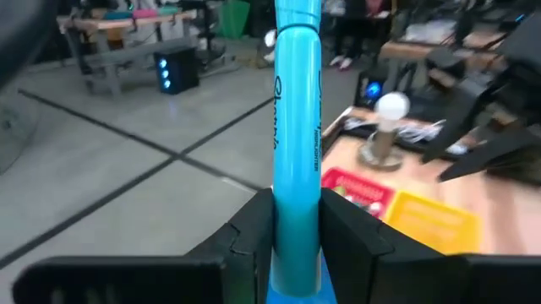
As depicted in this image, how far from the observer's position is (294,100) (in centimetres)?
9.2

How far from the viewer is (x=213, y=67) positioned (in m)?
4.267

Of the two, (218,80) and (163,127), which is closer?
(163,127)

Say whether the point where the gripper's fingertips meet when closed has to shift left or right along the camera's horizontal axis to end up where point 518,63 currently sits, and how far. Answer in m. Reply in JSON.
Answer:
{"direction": "right", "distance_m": 0.191}

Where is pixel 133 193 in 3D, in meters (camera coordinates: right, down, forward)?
(-0.919, 0.260, 1.799)

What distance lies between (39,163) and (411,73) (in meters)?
3.234

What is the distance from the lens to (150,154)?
2.206 m

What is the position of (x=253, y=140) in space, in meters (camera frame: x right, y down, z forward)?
(-0.169, -0.123, 2.426)

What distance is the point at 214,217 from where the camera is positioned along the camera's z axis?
5.324ft

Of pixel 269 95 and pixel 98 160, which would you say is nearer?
pixel 98 160

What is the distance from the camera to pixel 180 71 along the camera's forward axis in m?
3.331

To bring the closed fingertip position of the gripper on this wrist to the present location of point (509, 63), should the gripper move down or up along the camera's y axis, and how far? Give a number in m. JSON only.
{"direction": "up", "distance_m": 0.096}

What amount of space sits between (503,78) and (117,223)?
1.801 metres

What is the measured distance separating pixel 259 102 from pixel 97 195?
6.263 ft

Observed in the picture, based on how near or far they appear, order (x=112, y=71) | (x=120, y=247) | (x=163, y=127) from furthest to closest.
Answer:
(x=112, y=71)
(x=163, y=127)
(x=120, y=247)

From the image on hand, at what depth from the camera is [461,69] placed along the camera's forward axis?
0.269 meters

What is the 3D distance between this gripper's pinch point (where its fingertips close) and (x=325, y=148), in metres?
0.537

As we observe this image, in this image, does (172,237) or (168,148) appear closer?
(172,237)

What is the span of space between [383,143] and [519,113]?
35.1 centimetres

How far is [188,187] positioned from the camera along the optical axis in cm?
185.4

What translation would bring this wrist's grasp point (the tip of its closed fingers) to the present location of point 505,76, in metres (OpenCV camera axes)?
(0.194, -0.087, 0.127)

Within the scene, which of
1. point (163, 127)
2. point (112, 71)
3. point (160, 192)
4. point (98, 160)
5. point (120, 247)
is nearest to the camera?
point (120, 247)

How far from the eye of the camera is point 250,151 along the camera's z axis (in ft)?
7.403

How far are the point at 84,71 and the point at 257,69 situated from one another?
2291 mm

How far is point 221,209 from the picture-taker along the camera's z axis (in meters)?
1.686

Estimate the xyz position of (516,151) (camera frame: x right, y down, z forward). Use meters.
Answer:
(0.212, -0.003, 0.234)

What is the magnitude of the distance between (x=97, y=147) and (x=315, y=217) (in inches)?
104.78
